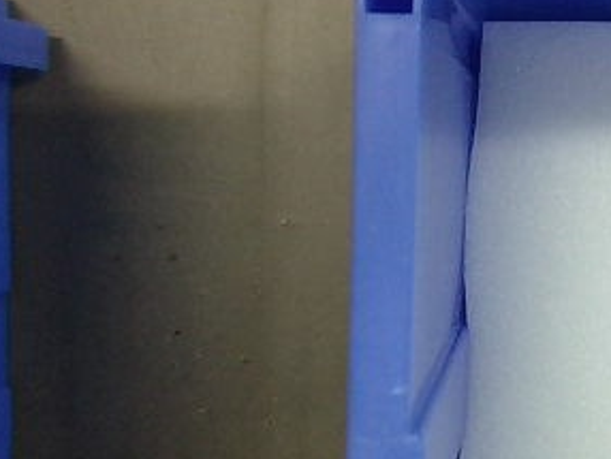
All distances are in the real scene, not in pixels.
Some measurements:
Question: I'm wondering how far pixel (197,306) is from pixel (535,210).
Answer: 11.6 cm

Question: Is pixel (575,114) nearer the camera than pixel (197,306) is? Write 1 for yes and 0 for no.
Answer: 1

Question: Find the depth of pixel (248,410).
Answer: 33.3 cm

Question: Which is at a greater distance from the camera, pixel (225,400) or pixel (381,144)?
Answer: pixel (225,400)

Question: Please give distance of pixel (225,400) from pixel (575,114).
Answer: 14.8 cm

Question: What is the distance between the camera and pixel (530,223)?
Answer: 29.3 cm

